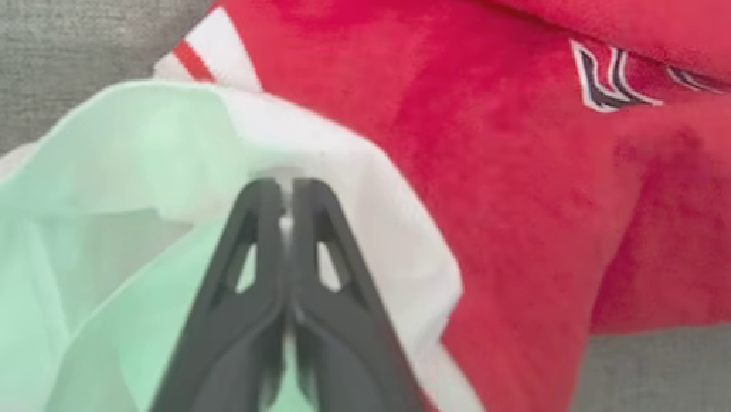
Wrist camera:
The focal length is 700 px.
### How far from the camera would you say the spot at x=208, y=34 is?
Approx. 128 millimetres.

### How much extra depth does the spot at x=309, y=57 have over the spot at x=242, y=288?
Approx. 65 millimetres.

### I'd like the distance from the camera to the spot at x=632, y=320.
Approx. 180 millimetres.

